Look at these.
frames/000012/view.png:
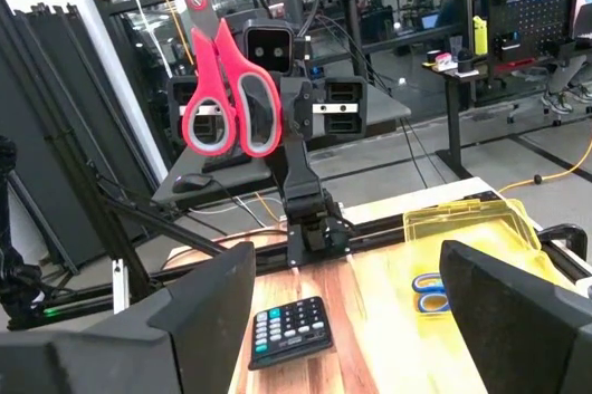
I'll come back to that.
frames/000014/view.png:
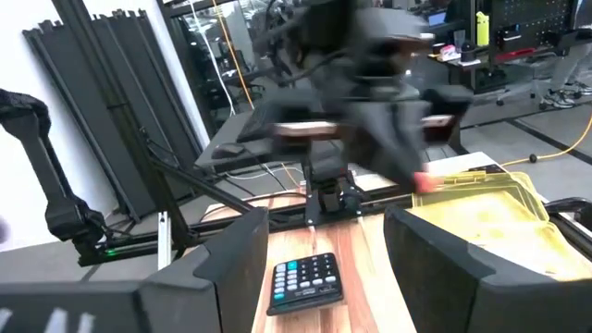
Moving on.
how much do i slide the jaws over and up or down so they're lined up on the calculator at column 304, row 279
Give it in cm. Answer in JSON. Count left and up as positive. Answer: {"left_cm": 0.6, "up_cm": -29.6}
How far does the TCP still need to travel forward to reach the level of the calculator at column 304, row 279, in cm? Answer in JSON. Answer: {"value_cm": 30.7}
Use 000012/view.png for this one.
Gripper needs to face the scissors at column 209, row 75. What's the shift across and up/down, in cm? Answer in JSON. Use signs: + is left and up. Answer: {"left_cm": 8.4, "up_cm": 4.4}
